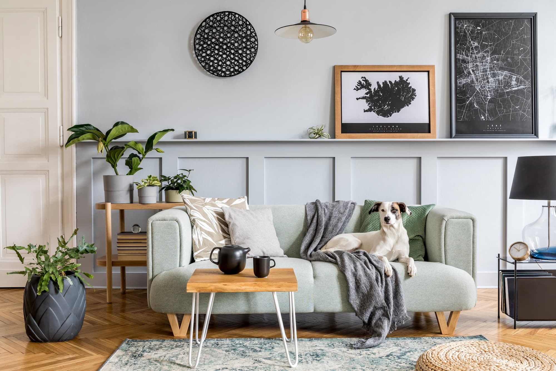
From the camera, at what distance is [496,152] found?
3668 millimetres

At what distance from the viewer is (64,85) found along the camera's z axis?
3672 mm

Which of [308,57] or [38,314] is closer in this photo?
[38,314]

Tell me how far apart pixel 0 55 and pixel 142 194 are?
71.5 inches

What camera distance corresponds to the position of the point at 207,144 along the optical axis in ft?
12.0

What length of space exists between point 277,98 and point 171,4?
1220 millimetres

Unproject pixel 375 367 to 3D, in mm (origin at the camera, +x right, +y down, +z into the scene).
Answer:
(470, 877, 2051)

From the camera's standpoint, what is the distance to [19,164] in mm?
3676

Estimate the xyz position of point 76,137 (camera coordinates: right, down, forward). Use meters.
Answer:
(-1.57, -0.37, 3.30)

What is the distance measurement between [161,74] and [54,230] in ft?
5.38

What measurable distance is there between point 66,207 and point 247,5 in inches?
92.7

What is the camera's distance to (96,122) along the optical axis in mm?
3703

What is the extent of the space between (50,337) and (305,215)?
1759 mm

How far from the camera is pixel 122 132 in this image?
3344 millimetres

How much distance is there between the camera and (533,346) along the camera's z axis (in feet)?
7.63

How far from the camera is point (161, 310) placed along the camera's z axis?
2439 millimetres

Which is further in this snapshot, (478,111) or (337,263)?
(478,111)

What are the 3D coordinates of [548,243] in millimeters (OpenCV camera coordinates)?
(1736, 371, 2730)

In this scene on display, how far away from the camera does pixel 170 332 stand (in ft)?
8.38

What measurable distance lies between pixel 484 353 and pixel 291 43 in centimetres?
284

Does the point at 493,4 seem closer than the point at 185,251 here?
No
